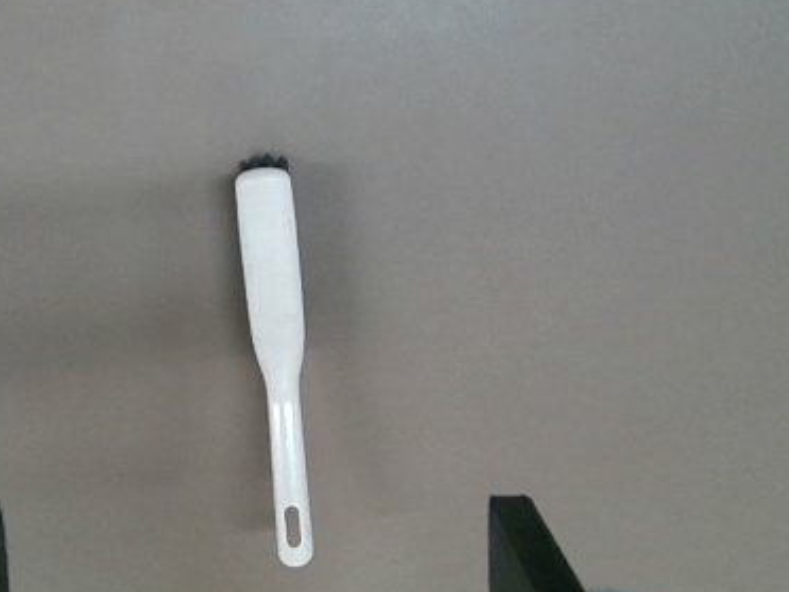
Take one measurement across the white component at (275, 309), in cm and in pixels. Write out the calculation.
True size ≈ 28.1 cm
Endpoints: (261, 168), (301, 565)
Apparent size = √((301 − 261)² + (565 − 168)²) = 399 px
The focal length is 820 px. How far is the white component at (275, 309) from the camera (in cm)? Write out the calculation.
Distance = focal length × true size ÷ apparent size = 820 × 28.1 ÷ 399 = 57.7 cm
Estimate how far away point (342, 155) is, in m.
0.599
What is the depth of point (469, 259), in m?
0.617
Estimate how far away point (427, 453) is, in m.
0.649
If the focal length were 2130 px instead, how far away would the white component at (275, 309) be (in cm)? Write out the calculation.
Distance = focal length × true size ÷ apparent size = 2130 × 28.1 ÷ 399 = 150.0 cm
